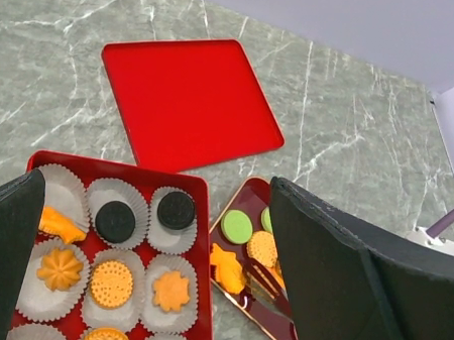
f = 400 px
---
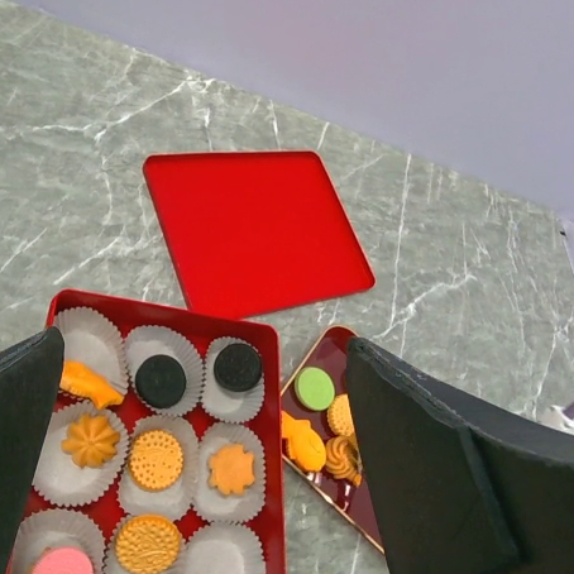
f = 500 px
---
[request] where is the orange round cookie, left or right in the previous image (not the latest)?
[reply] Left.
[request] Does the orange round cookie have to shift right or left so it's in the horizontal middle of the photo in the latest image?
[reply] Right.
